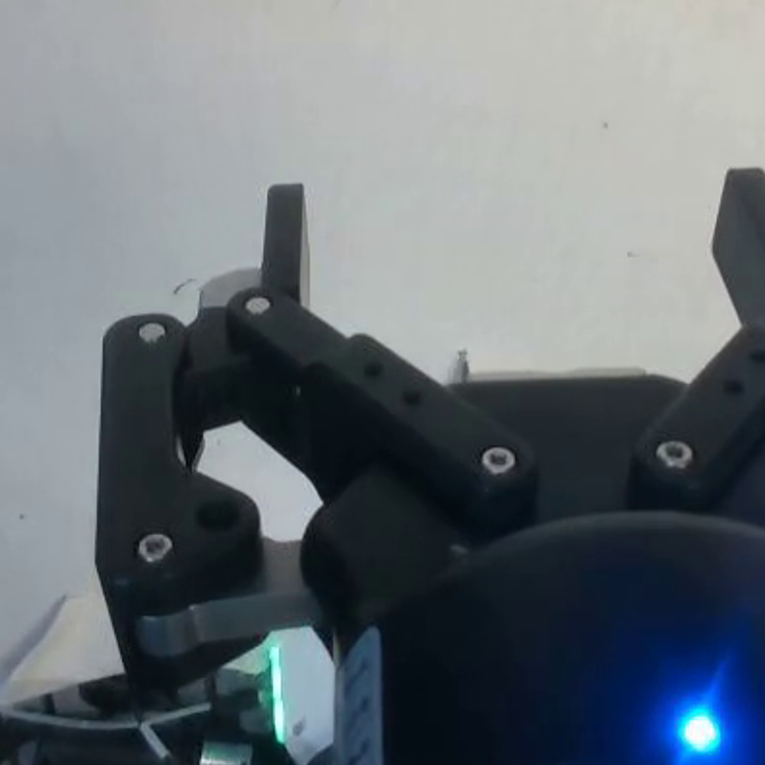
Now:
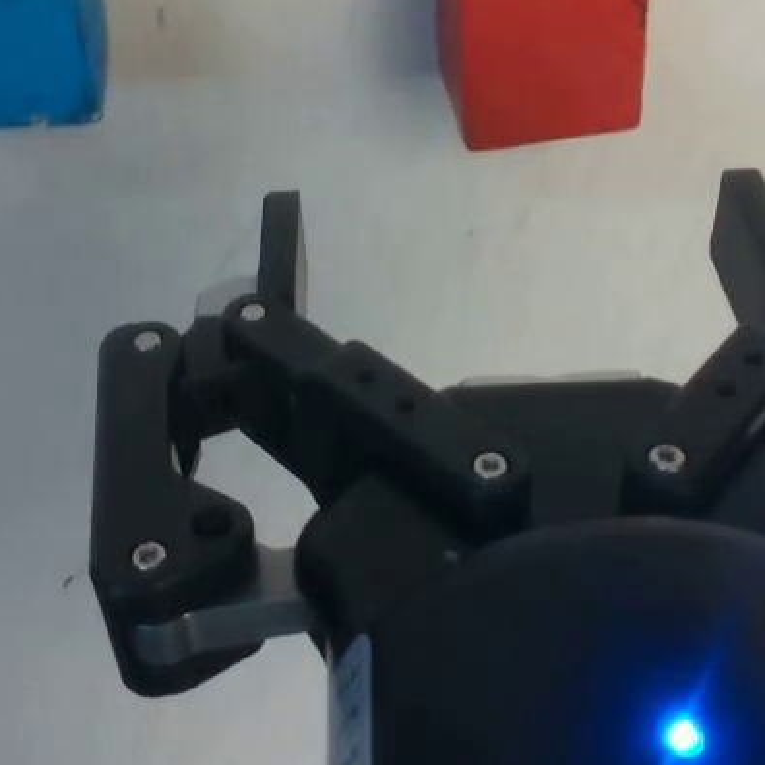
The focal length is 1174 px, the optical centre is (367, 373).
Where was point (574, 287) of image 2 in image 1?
[623, 44]
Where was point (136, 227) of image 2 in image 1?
out of view
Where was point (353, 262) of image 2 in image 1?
[444, 9]
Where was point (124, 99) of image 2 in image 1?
out of view
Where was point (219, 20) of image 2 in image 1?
out of view
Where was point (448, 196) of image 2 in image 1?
out of view
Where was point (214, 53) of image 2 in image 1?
out of view
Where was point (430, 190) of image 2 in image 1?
out of view
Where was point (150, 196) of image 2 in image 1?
out of view
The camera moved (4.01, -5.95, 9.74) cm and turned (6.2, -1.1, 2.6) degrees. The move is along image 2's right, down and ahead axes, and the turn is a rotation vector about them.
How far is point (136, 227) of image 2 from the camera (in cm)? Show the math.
Match in image 1: out of view, so can't triangulate
Depth: about 38.4 cm
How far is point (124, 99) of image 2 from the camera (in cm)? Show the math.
Match in image 1: out of view, so can't triangulate
Depth: about 35.5 cm
